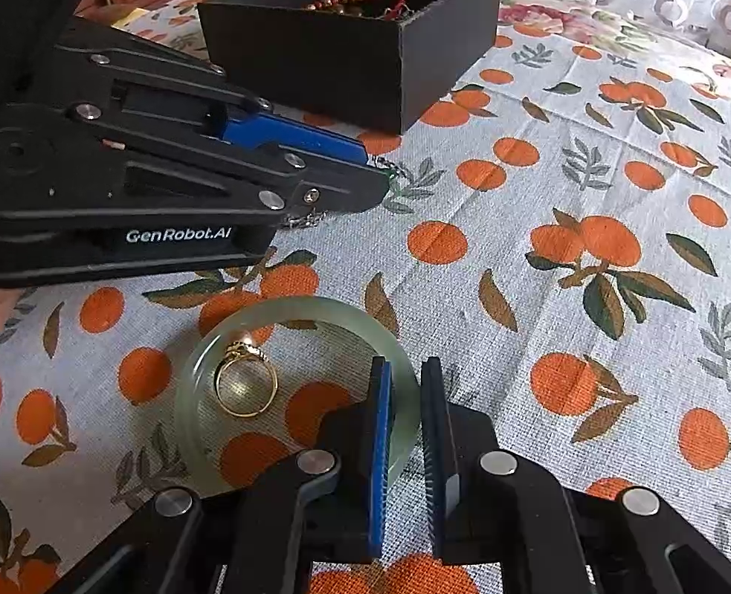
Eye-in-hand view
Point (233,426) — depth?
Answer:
Approx. 127 mm
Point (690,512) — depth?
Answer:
Approx. 97 mm
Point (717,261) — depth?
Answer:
Approx. 147 mm
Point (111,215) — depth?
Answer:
Approx. 76 mm
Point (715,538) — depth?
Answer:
Approx. 90 mm
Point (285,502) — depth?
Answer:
Approx. 72 mm
